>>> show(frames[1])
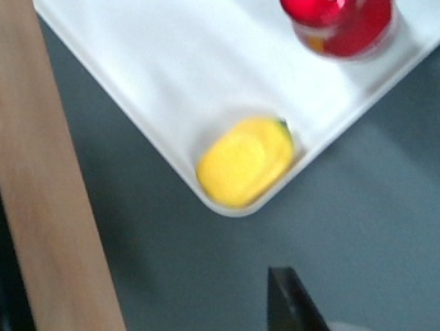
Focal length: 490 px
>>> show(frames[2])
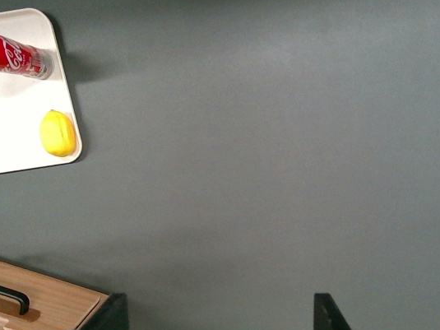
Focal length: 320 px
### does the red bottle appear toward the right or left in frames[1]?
Right.

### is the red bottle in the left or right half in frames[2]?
Left.

